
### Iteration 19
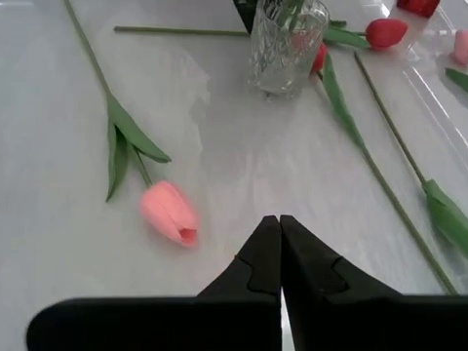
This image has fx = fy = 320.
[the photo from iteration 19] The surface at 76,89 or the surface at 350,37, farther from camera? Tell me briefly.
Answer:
The surface at 350,37, it's more distant.

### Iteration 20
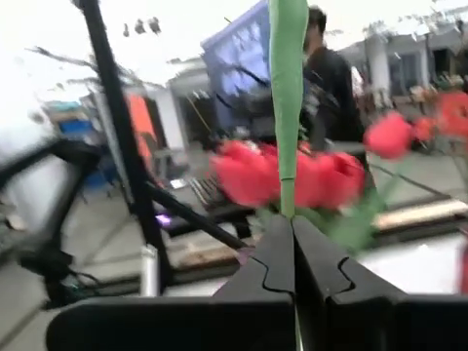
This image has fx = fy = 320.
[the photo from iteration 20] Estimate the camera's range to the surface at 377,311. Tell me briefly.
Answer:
The camera is 0.04 m from the surface at 377,311.
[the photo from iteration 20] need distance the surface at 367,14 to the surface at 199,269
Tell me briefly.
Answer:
I get 5.04 m.
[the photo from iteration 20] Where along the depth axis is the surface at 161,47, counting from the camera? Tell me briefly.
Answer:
4.93 m or so.
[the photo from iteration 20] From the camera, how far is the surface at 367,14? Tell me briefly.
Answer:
Close to 4.53 m.
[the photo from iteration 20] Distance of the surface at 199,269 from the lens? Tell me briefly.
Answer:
The surface at 199,269 sits about 0.74 m away.
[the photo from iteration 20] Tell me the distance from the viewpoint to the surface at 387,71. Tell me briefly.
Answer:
Roughly 4.65 m.
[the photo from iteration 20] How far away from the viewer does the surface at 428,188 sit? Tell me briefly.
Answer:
Close to 3.10 m.
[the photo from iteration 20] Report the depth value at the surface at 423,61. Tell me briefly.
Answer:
Estimated at 4.45 m.
